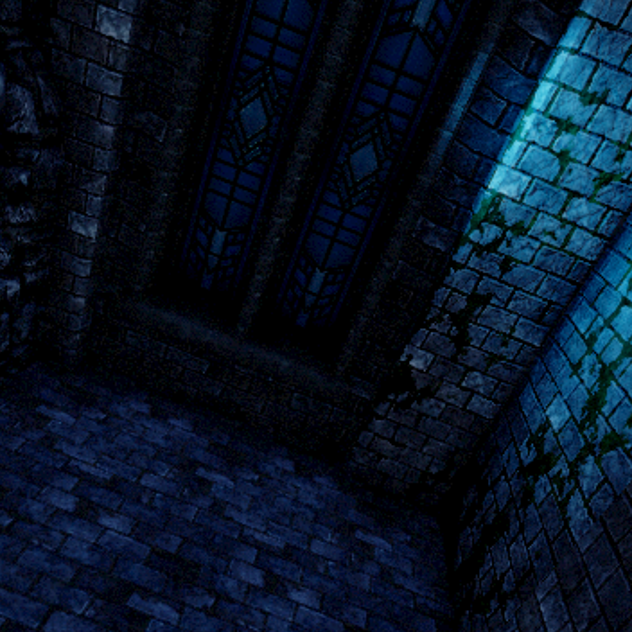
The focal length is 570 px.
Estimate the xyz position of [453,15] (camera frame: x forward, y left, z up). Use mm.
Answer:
(4820, -984, 2151)

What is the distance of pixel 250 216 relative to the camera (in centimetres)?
545

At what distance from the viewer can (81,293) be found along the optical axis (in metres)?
5.20

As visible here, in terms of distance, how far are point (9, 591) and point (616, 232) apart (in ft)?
15.9

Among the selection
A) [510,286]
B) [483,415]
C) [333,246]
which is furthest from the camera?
[333,246]

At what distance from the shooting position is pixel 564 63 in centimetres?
426

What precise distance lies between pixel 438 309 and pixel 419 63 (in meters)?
1.88

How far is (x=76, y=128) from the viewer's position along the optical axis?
473cm

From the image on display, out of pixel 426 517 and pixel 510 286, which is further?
pixel 426 517

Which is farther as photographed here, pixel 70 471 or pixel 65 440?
pixel 65 440

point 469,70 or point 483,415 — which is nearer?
point 469,70

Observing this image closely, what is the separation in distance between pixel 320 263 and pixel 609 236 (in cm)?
231

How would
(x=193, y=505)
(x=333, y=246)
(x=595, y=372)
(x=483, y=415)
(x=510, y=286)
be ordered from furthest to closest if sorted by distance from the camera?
(x=333, y=246)
(x=483, y=415)
(x=510, y=286)
(x=193, y=505)
(x=595, y=372)

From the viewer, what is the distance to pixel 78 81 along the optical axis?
15.1 feet

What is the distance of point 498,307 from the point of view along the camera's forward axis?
4.80 m

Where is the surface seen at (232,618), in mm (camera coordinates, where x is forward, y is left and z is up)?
(3562, 564, -2048)

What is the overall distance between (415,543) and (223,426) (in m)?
2.14

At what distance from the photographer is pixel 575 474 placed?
3688 millimetres

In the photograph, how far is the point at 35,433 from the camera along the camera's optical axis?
14.7 feet

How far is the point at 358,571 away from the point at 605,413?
2.17 meters

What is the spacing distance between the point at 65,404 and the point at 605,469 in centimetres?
426

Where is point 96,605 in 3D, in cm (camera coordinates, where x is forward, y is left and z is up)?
(327, 139, -183)

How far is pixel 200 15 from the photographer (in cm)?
455
